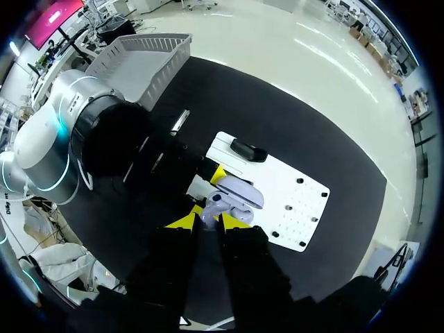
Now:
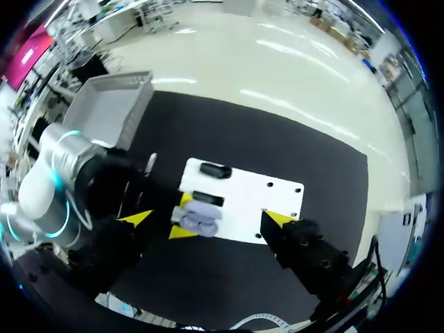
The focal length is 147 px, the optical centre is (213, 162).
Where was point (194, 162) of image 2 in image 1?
[224, 137]
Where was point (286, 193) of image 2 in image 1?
[313, 195]
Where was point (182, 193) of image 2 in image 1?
[216, 164]
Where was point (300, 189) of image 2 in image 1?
[327, 194]
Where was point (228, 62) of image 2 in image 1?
[264, 52]
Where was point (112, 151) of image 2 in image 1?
[130, 110]
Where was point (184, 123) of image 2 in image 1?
[220, 93]
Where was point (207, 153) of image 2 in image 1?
[239, 130]
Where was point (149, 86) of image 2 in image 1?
[186, 49]
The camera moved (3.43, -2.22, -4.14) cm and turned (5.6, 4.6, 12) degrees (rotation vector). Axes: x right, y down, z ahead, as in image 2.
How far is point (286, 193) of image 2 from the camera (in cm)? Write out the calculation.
In image 1: (313, 195)
Lens distortion: too large to triangulate
Estimated depth ≈ 31.3 cm
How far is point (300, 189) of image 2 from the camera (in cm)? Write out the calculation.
In image 1: (327, 194)
Lens distortion: too large to triangulate
Estimated depth ≈ 31.5 cm
